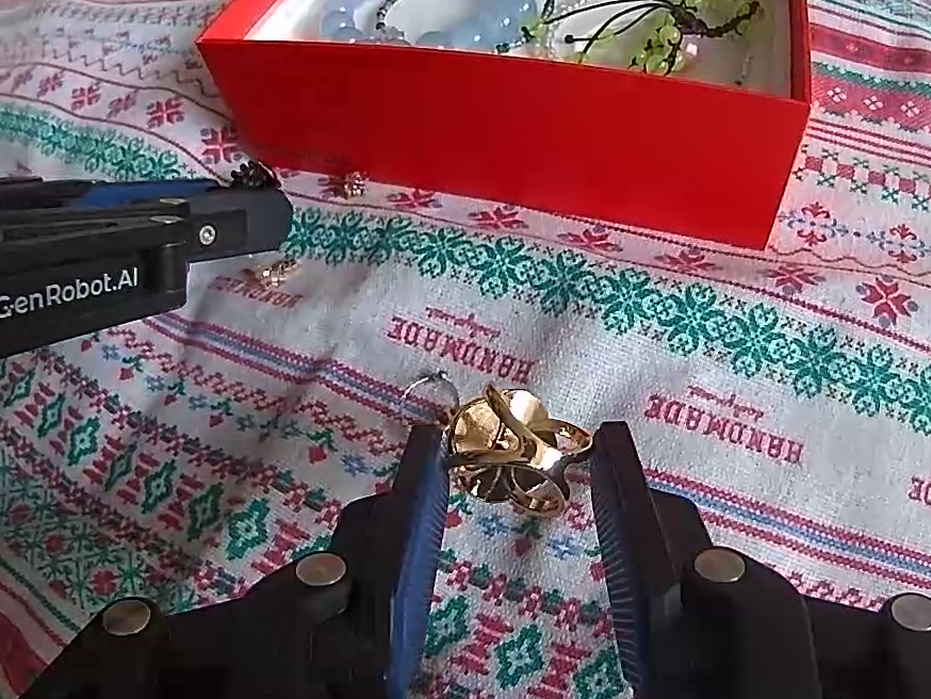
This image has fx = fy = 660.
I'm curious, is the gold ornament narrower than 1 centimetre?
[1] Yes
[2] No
[2]
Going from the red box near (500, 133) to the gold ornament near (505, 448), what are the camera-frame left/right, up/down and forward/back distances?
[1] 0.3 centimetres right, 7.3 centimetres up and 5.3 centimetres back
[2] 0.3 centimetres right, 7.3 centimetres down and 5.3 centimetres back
[2]
